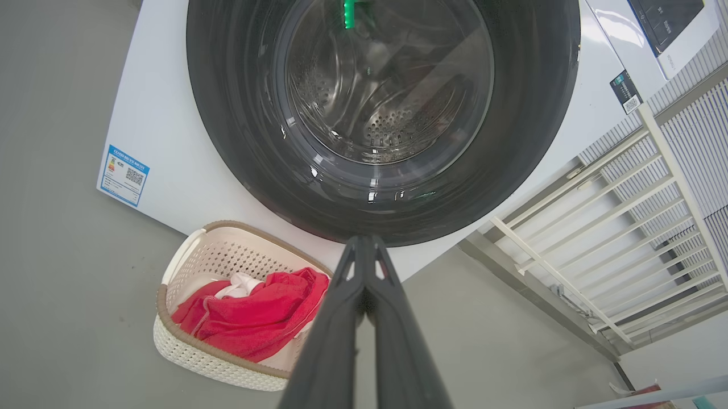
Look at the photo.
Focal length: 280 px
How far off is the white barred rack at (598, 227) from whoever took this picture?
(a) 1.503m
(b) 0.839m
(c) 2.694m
a
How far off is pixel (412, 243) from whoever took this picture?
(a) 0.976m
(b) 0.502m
b
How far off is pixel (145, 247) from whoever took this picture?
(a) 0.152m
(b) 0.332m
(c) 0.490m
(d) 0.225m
c
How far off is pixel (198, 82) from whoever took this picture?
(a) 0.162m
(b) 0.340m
b
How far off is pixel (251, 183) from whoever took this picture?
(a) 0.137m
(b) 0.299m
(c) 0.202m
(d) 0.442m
d
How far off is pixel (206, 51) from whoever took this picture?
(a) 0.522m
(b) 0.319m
b
